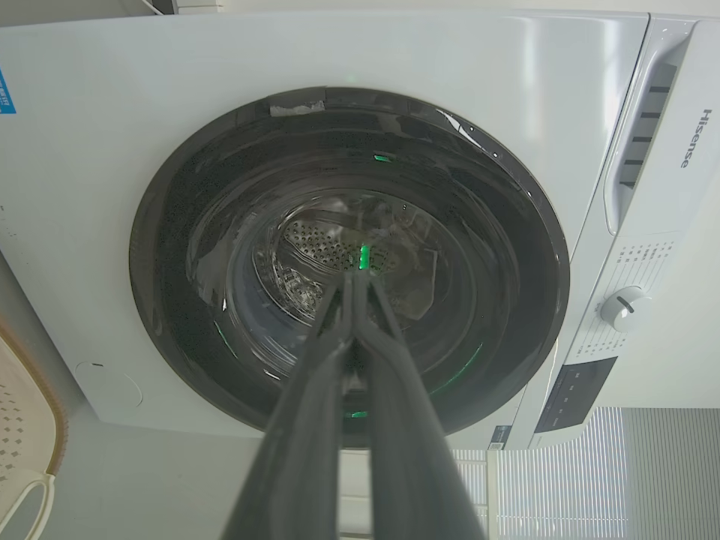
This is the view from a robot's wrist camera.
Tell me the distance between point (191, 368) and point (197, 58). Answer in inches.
14.8
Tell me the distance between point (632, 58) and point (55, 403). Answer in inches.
27.2
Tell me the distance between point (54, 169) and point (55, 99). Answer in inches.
3.2
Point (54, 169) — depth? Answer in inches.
15.6
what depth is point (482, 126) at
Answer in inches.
13.0
